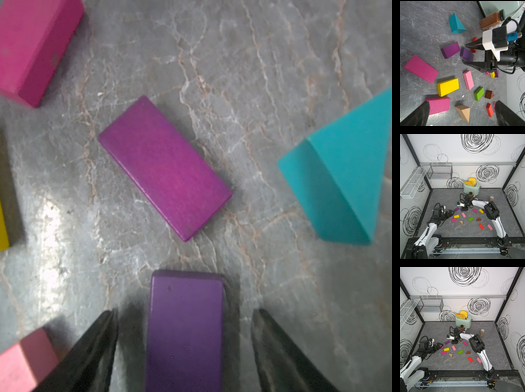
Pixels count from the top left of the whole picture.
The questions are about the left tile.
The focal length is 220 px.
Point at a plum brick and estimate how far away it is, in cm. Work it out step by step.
Pixel: (165, 166)
Endpoints: (140, 190), (191, 145)
Size in pixels = √((191 − 140)² + (190 − 145)²) = 68 px
Real size ≈ 2.8 cm
Distance from the camera = focal length × real size / size in pixels = 220 × 2.8 / 68 = 9.1 cm
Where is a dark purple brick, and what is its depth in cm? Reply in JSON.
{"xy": [185, 333], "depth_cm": 8.6}
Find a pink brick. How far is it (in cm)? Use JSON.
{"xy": [13, 366], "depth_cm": 8.5}
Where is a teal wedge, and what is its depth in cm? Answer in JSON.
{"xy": [345, 169], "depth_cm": 7.8}
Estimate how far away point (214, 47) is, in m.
0.12
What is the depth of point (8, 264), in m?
0.10
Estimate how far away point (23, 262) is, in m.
0.10
